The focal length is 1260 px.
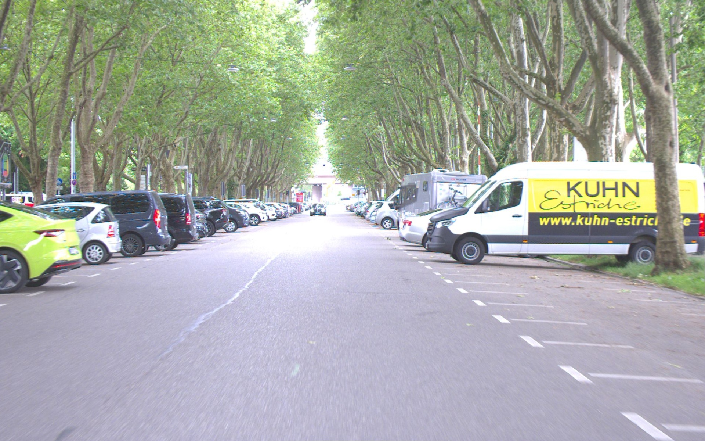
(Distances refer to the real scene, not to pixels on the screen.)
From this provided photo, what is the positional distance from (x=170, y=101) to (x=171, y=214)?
112 feet

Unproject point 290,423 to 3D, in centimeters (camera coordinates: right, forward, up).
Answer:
(-41, 860, -141)

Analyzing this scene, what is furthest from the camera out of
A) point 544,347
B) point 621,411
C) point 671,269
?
point 671,269

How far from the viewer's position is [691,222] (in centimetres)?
2714

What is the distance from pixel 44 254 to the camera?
69.5ft

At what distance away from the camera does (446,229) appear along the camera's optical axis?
31.4 m

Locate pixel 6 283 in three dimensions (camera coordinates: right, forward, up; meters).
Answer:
(-5.81, 21.26, -1.12)

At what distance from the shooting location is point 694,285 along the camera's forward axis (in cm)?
2432

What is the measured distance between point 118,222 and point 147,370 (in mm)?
20514

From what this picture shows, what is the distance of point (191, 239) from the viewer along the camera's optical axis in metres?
41.6

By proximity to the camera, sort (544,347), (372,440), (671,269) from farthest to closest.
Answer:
(671,269)
(544,347)
(372,440)

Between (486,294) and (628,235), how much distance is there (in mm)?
11983

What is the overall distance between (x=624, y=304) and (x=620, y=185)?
12.0 m

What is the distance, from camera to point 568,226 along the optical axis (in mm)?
30992

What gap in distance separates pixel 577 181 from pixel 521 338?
699 inches

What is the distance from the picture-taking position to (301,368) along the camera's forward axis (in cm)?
1124

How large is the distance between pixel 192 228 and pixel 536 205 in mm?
14168

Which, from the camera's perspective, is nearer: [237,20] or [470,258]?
[470,258]

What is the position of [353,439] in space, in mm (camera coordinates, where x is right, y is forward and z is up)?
(21, 8052, -1421)

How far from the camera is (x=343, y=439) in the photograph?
7.99m

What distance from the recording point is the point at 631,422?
878cm

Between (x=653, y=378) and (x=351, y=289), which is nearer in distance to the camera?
(x=653, y=378)

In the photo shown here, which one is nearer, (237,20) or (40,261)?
(40,261)
